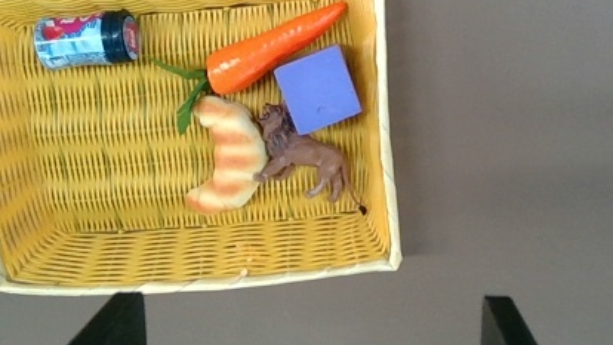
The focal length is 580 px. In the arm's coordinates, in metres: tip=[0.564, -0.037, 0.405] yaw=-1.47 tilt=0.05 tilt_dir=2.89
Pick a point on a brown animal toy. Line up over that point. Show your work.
Brown animal toy: pixel (292, 150)
Going straight down, the gripper lands at: (348, 104)
Offset right in the image ≈ -0.053 m
Offset up in the image ≈ -0.047 m
Image right, in the arm's axes = (cos(yaw), sin(yaw)) = (cos(-1.47), sin(-1.47)) = (0.101, -0.995)
Image up, in the arm's axes = (-sin(yaw), cos(yaw)) = (0.995, 0.101)
Move = offset right × image right + offset up × image up = -0.053 × (0.101, -0.995) + (-0.047) × (0.995, 0.101) = (-0.052, 0.048) m
Target = tip + move = (0.564, -0.037) + (-0.052, 0.048) = (0.512, 0.011) m
Distance to move = √((-0.052)² + 0.048²) = 0.071 m
Lined up to begin with (within 0.02 m)? 0.071 ≥ 0.02, so no
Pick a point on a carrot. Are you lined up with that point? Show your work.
Carrot: pixel (243, 61)
Going straight down, the gripper lands at: (348, 104)
Offset right in the image ≈ -0.095 m
Offset up in the image ≈ 0.037 m
Image right, in the arm's axes = (cos(yaw), sin(yaw)) = (cos(-1.47), sin(-1.47)) = (0.101, -0.995)
Image up, in the arm's axes = (-sin(yaw), cos(yaw)) = (0.995, 0.101)
Move = offset right × image right + offset up × image up = -0.095 × (0.101, -0.995) + 0.037 × (0.995, 0.101) = (0.027, 0.098) m
Target = tip + move = (0.564, -0.037) + (0.027, 0.098) = (0.591, 0.061) m
Distance to move = √(0.027² + 0.098²) = 0.102 m
Lined up (within 0.02 m)? 0.102 ≥ 0.02, so no
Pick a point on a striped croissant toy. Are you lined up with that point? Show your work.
Striped croissant toy: pixel (240, 156)
Going straight down, the gripper lands at: (348, 104)
Offset right in the image ≈ -0.101 m
Offset up in the image ≈ -0.051 m
Image right, in the arm's axes = (cos(yaw), sin(yaw)) = (cos(-1.47), sin(-1.47)) = (0.101, -0.995)
Image up, in the arm's axes = (-sin(yaw), cos(yaw)) = (0.995, 0.101)
Move = offset right × image right + offset up × image up = -0.101 × (0.101, -0.995) + (-0.051) × (0.995, 0.101) = (-0.061, 0.095) m
Target = tip + move = (0.564, -0.037) + (-0.061, 0.095) = (0.503, 0.058) m
Distance to move = √((-0.061)² + 0.095²) = 0.113 m
Lined up (within 0.02 m)? 0.113 ≥ 0.02, so no
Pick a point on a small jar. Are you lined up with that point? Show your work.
Small jar: pixel (105, 37)
Going straight down, the gripper lands at: (348, 104)
Offset right in the image ≈ -0.212 m
Offset up in the image ≈ 0.061 m
Image right, in the arm's axes = (cos(yaw), sin(yaw)) = (cos(-1.47), sin(-1.47)) = (0.101, -0.995)
Image up, in the arm's axes = (-sin(yaw), cos(yaw)) = (0.995, 0.101)
Move = offset right × image right + offset up × image up = -0.212 × (0.101, -0.995) + 0.061 × (0.995, 0.101) = (0.039, 0.217) m
Target = tip + move = (0.564, -0.037) + (0.039, 0.217) = (0.603, 0.180) m
Distance to move = √(0.039² + 0.217²) = 0.220 m
Lined up (within 0.02 m)? 0.220 ≥ 0.02, so no
